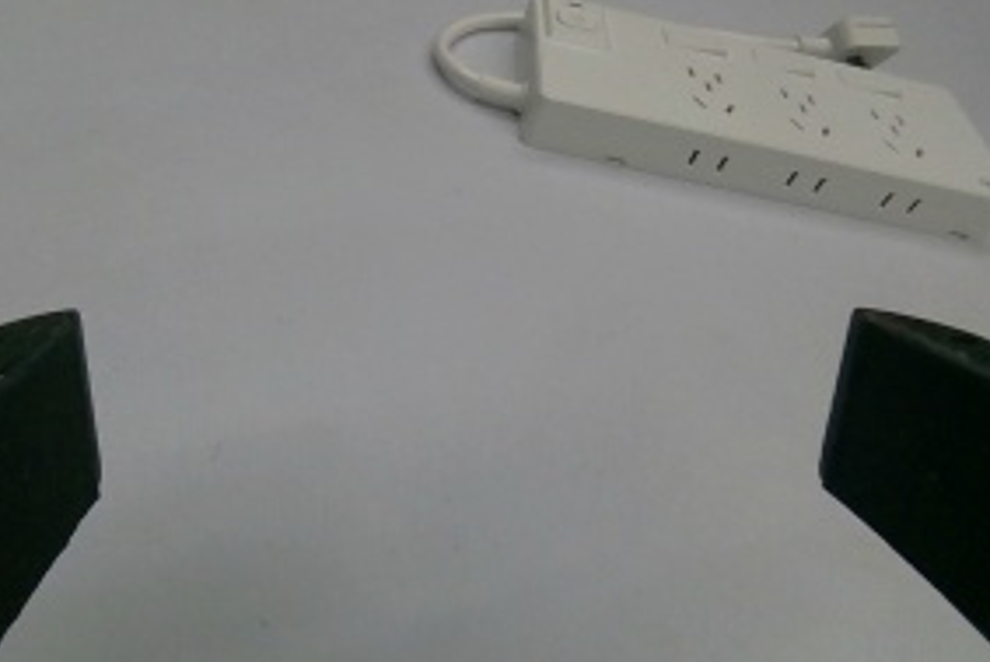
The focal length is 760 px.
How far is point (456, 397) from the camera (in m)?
0.22
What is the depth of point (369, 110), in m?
0.30
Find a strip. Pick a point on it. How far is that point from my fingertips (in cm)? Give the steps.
Where the fingertips would meet: at (477, 343), depth ≈ 11.2 cm
Strip: at (764, 117), depth ≈ 31.2 cm
Ahead = object depth - fingertip depth = 31.2 - 11.2 = 20.0 cm
Right of the fingertips ≈ 13.6 cm
Down from the fingertips ≈ -9.0 cm
Distance = sqrt(ahead^2 + right^2 + down^2) = sqrt(20.0^2 + 13.6^2 + (-9.0)^2) = 25.8 cm
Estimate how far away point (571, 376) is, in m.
0.24
